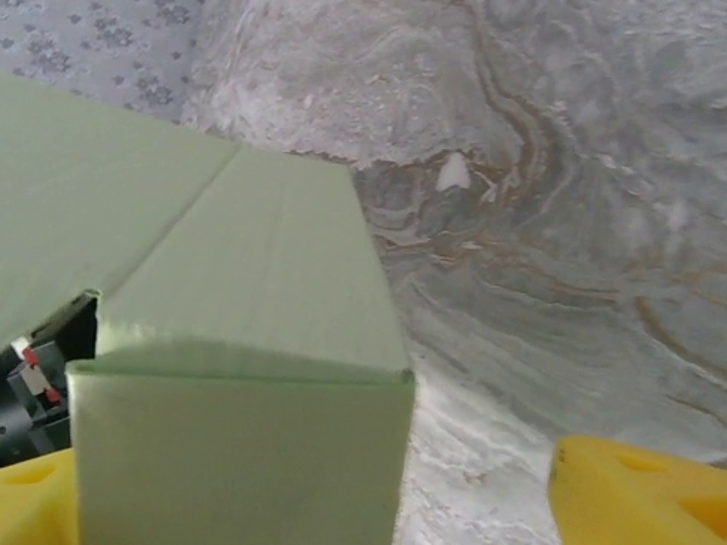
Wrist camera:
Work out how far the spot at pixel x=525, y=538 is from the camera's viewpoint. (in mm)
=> 201 millimeters
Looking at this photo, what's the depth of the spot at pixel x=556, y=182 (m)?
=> 0.215 meters
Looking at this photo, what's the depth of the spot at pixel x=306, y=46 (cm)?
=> 42.3 centimeters
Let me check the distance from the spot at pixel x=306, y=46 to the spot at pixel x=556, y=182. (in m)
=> 0.273 meters
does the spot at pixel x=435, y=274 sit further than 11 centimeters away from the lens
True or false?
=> true
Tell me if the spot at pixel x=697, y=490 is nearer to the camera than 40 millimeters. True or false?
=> false
